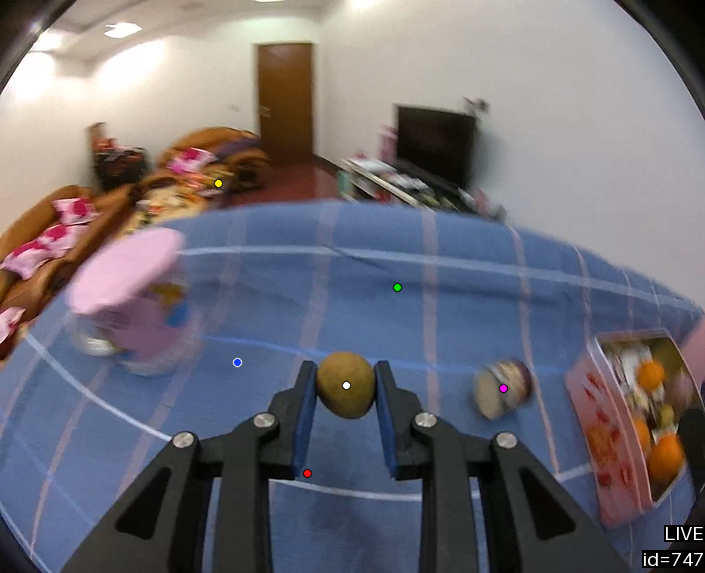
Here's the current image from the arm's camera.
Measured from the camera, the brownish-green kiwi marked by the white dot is 10.3 cm away.
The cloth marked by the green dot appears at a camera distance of 22.3 cm.
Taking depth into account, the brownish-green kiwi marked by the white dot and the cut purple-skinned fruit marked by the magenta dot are 10.8 cm apart.
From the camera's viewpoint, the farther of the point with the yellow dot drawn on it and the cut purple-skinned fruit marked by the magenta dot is the point with the yellow dot drawn on it.
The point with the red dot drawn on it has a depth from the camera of 12.8 cm.
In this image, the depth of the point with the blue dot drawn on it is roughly 18.6 cm.
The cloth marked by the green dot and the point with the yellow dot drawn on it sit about 191.2 cm from each other.
